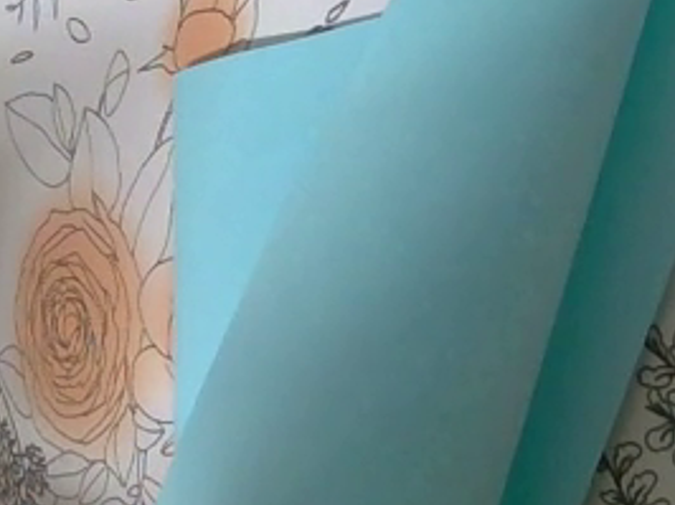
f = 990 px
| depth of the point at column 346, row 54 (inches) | 4.6 |
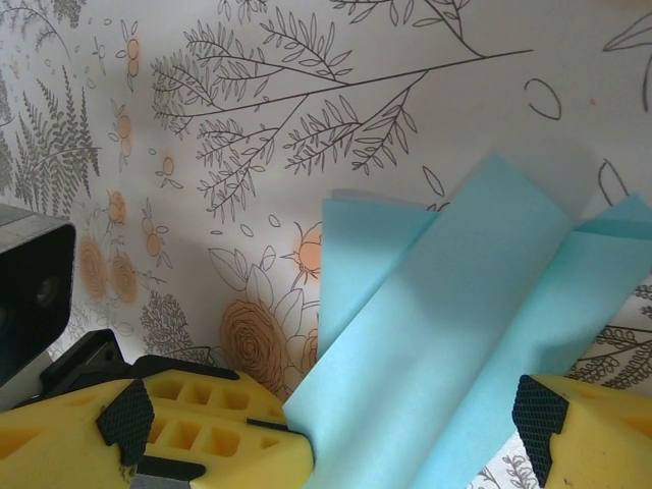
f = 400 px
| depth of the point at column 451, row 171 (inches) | 4.0 |
